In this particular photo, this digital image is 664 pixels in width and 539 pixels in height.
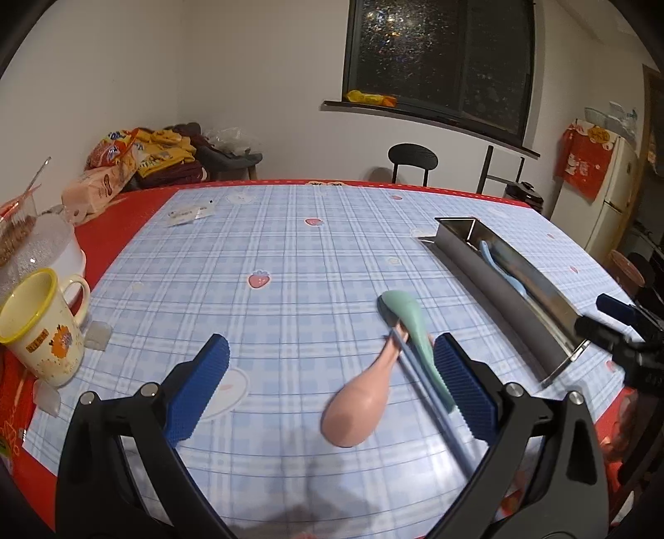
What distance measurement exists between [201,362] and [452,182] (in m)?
1.646

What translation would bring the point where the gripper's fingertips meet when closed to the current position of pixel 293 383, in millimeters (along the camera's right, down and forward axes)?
(-31, 59, 57)

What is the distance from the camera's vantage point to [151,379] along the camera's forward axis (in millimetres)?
165

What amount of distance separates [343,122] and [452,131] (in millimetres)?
647

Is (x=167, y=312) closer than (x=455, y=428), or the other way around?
(x=455, y=428)

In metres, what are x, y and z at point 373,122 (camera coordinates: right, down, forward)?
(0.212, -0.738, 1.159)

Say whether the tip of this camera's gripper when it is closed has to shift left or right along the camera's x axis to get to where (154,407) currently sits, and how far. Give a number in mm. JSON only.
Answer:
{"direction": "left", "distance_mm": 53}

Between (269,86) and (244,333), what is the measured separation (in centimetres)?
122.2

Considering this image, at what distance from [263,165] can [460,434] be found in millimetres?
1323

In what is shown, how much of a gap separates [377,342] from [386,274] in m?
0.108

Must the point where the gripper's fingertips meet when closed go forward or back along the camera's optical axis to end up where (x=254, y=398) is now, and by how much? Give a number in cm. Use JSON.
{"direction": "forward", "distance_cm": 4.1}

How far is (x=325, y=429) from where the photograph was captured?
0.154 meters

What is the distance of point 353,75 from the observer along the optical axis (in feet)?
3.542

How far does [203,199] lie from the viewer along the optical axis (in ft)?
1.545

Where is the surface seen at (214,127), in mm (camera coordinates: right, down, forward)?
(-586, -691, 1045)

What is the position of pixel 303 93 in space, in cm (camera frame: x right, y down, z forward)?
(-13.9, -83.7, 103.4)

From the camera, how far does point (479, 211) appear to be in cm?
54.0

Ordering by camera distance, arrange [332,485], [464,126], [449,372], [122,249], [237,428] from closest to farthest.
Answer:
[449,372], [332,485], [237,428], [122,249], [464,126]

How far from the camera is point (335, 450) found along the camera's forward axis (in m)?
0.145

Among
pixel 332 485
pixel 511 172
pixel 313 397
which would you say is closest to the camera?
pixel 332 485

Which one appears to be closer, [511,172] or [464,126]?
[464,126]

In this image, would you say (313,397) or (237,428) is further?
(313,397)

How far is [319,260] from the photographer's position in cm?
32.6

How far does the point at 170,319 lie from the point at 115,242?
0.827ft

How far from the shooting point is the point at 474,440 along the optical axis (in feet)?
0.473

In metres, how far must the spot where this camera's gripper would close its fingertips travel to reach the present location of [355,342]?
0.104

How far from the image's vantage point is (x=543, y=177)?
141.9 cm
